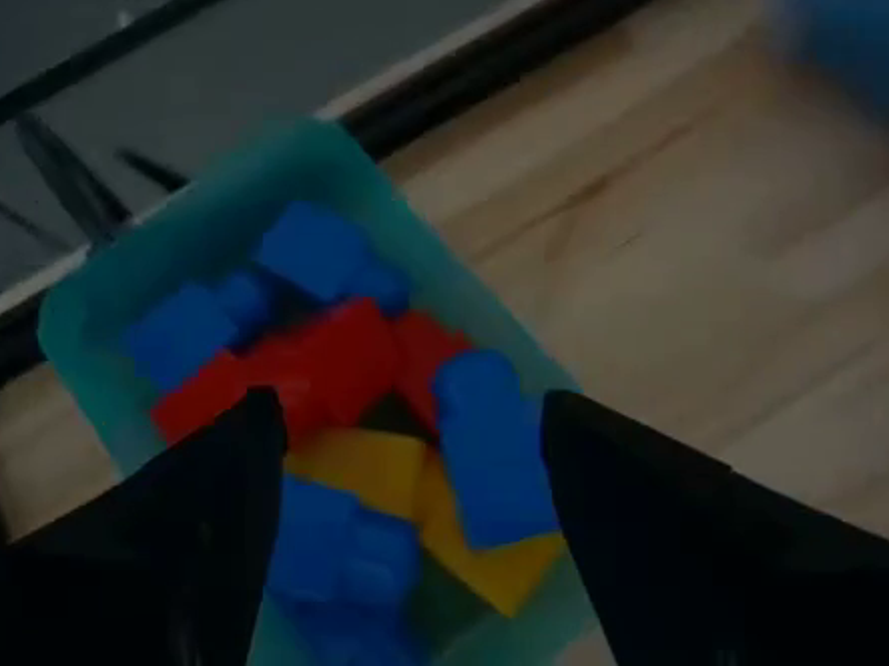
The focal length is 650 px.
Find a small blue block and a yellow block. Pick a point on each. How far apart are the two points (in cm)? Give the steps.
Small blue block: at (312, 251), depth ≈ 25.1 cm
Yellow block: at (504, 572), depth ≈ 20.3 cm
Gap in the image plane ≈ 12.3 cm
Depth gap = 25.1 − 20.3 = 4.8 cm
Distance = √(gap in the image plane² + depth gap²) = √(12.3² + 4.8²) = 13.2 cm
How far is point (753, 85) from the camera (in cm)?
29.1
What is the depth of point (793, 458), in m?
0.24
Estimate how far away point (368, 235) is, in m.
0.25
